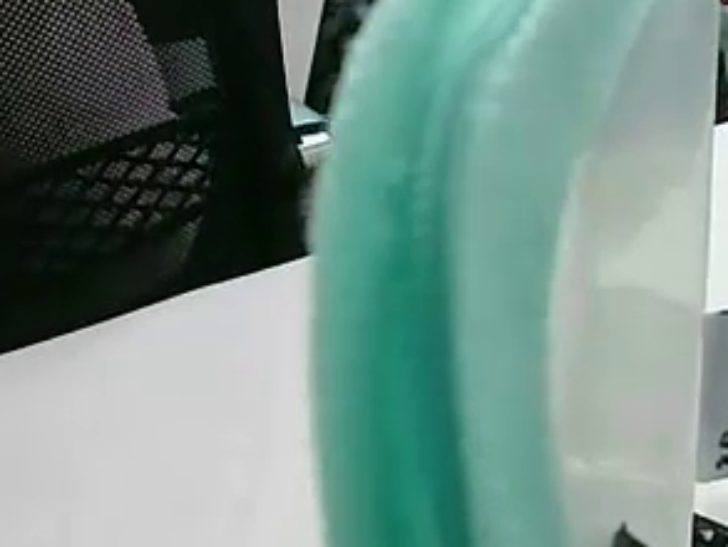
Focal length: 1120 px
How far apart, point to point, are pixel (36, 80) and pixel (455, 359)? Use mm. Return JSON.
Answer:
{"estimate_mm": 642}
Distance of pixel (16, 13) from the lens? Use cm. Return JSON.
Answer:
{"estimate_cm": 67.1}
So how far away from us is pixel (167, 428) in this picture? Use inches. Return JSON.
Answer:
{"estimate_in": 15.5}
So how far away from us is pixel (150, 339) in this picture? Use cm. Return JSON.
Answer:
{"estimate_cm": 43.7}
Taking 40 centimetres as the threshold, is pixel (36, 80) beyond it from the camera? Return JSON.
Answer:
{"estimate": true}
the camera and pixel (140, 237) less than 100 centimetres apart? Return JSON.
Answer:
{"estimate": true}
